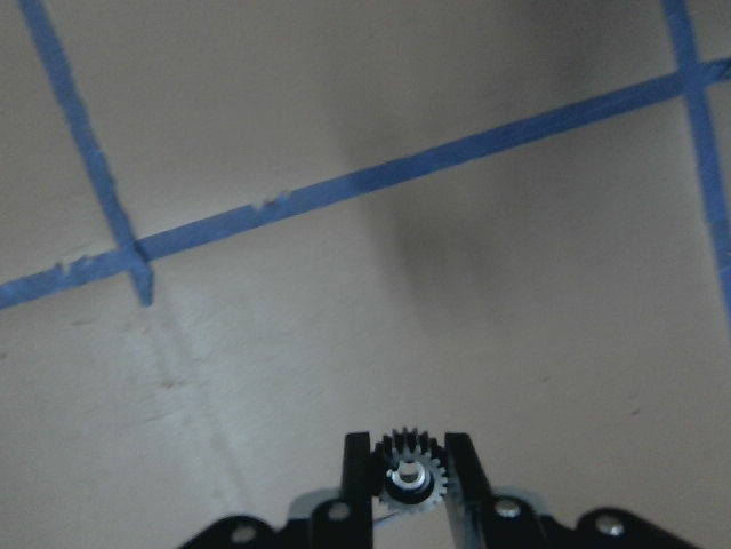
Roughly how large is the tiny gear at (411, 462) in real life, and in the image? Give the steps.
True size: about 2.2 cm
Endpoints: (409, 431), (415, 511)
Size in the image = sqrt((415 - 409)^2 + (511 - 431)^2) = 80 px
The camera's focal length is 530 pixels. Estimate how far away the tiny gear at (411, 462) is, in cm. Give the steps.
Distance from the camera = focal length * true size / size in the image = 530 * 2.2 / 80 = 14.6 cm
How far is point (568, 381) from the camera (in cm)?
24.6
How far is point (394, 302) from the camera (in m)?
0.235
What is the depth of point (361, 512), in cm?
11.2
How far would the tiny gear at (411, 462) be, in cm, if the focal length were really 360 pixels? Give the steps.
Distance from the camera = focal length * true size / size in the image = 360 * 2.2 / 80 = 9.9 cm
